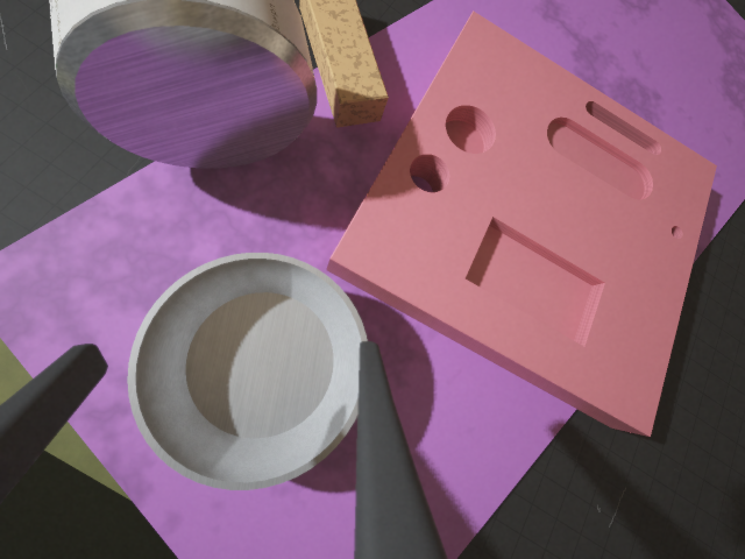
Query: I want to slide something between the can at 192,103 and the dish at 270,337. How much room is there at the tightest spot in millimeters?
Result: 51 mm
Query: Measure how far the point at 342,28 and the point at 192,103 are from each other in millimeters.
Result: 97 mm
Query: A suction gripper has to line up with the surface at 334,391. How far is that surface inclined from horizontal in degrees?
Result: 56°
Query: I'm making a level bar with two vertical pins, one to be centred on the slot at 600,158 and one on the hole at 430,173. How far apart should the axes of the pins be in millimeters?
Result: 100 mm
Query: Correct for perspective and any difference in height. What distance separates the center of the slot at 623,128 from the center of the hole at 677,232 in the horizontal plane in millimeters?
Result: 65 mm
